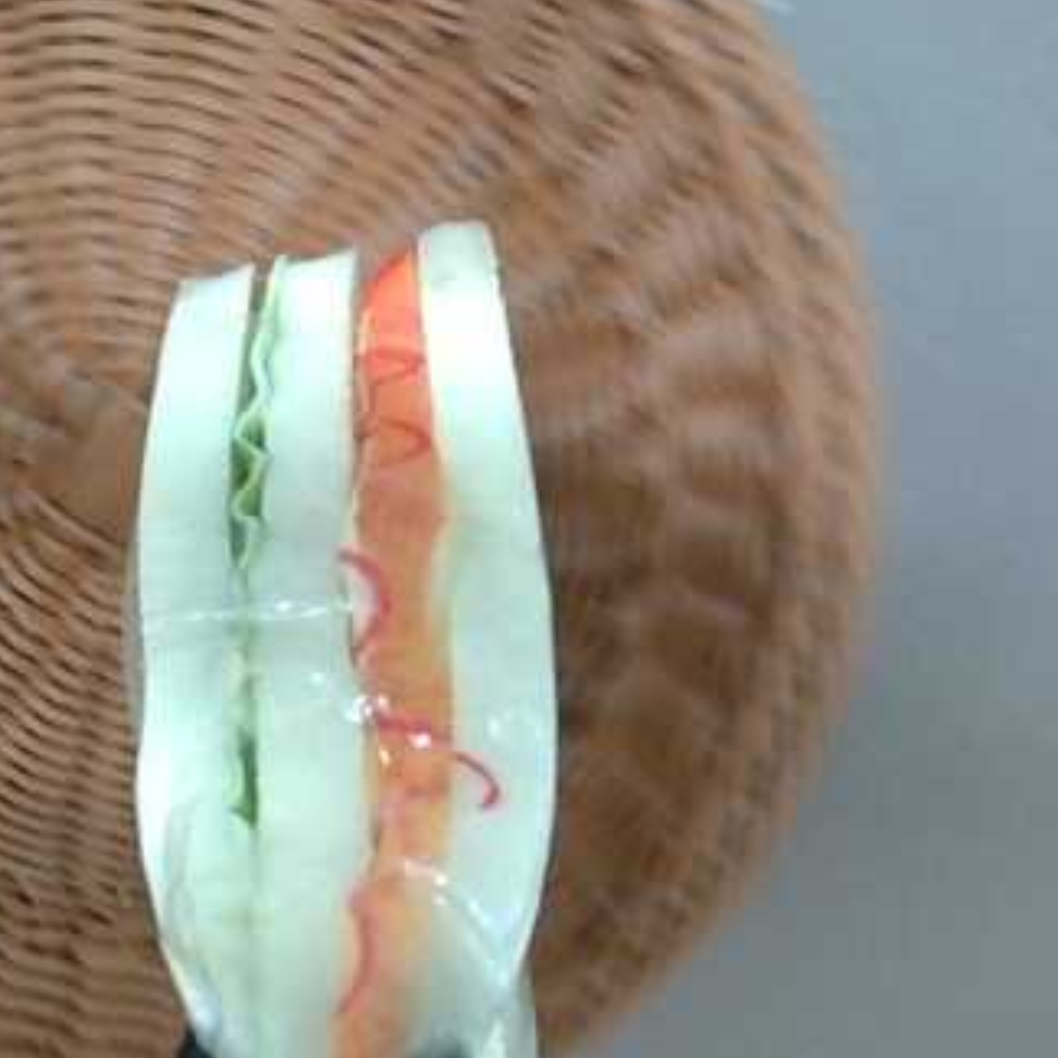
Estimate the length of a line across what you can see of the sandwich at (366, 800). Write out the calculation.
Actual size ~ 4.4 cm
Endpoints: (138, 803), (553, 798)
Apparent size = sqrt((553 - 138)**2 + (803 - 798)**2) = 415 px
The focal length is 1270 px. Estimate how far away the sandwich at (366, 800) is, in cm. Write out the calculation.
Depth = focal length * actual size / apparent size = 1270 * 4.4 / 415 = 13.5 cm
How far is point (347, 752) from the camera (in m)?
0.135
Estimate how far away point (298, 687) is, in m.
0.138
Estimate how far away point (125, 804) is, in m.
0.300
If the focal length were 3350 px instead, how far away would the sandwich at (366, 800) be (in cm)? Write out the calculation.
Depth = focal length * actual size / apparent size = 3350 * 4.4 / 415 = 35.5 cm
